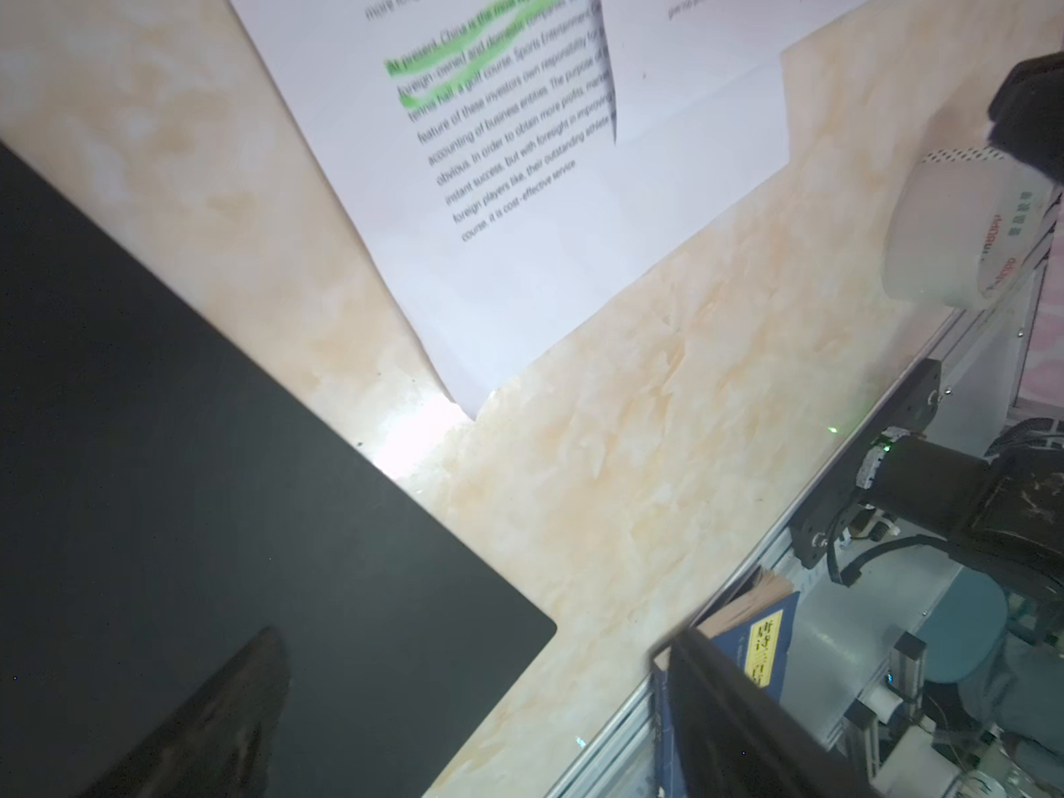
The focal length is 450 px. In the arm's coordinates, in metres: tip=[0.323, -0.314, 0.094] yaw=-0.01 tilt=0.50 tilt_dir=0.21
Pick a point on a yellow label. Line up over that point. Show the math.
Yellow label: pixel (761, 655)
Going straight down, the gripper lands at: (360, 466)
Gap right in the picture ≈ 0.299 m
Gap up in the picture ≈ -0.229 m
Picture right, in the arm's axes = (cos(yaw), sin(yaw)) = (cos(-0.01), sin(-0.01)) = (1.000, -0.010)
Picture up, in the arm's axes = (-sin(yaw), cos(yaw)) = (0.010, 1.000)
Move = gap right * picture right + gap up * picture up = 0.299 * (1.000, -0.010) + (-0.229) * (0.010, 1.000) = (0.297, -0.232) m
Target = tip + move = (0.323, -0.314) + (0.297, -0.232) = (0.620, -0.546) m
Length of the move = sqrt(0.297^2 + (-0.232)^2) = 0.377 m
Lined up to begin with (within 0.02 m)? 0.377 >= 0.02, so no
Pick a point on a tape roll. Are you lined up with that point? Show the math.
Tape roll: pixel (969, 211)
Going straight down, the gripper lands at: (360, 466)
Gap right in the picture ≈ 0.368 m
Gap up in the picture ≈ 0.084 m
Picture right, in the arm's axes = (cos(yaw), sin(yaw)) = (cos(-0.01), sin(-0.01)) = (1.000, -0.010)
Picture up, in the arm's axes = (-sin(yaw), cos(yaw)) = (0.010, 1.000)
Move = gap right * picture right + gap up * picture up = 0.368 * (1.000, -0.010) + 0.084 * (0.010, 1.000) = (0.369, 0.080) m
Target = tip + move = (0.323, -0.314) + (0.369, 0.080) = (0.692, -0.234) m
Length of the move = sqrt(0.369^2 + 0.080^2) = 0.378 m
Lined up (within 0.02 m)? 0.378 >= 0.02, so no
